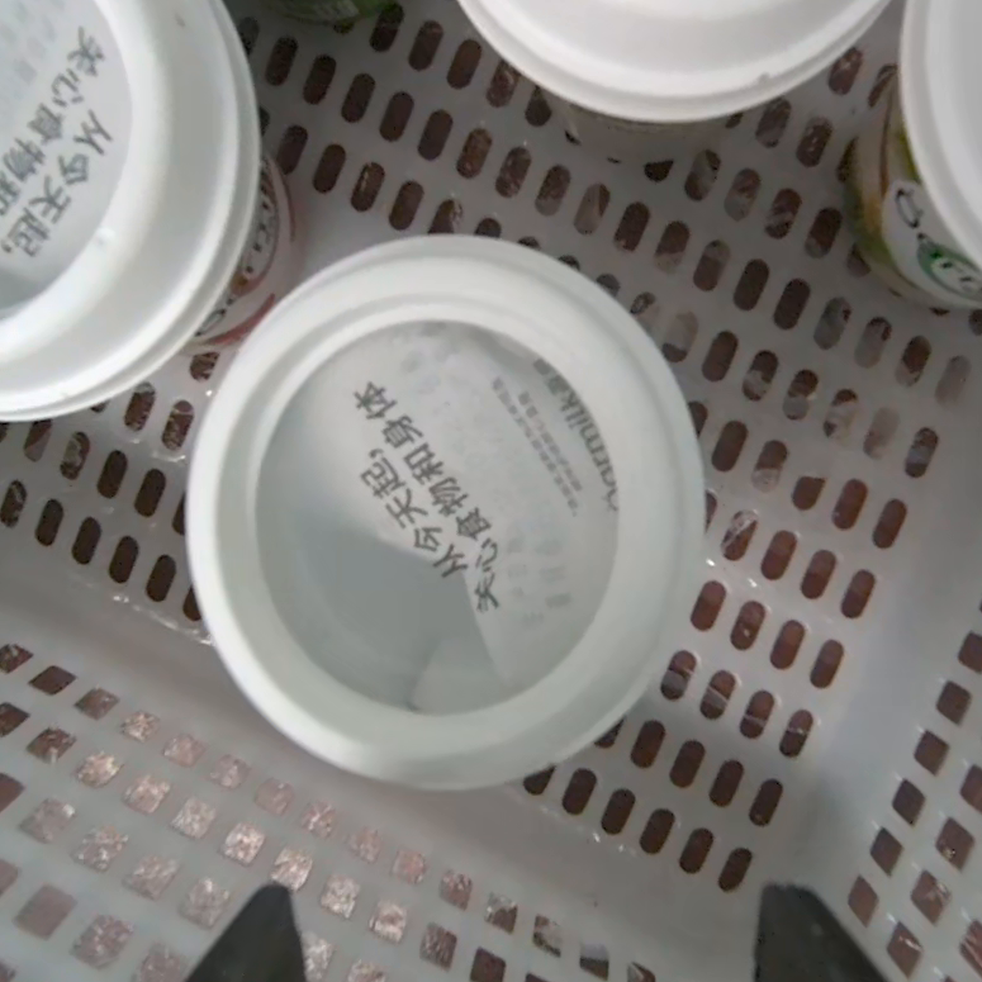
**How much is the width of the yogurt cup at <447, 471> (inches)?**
2.7 in.

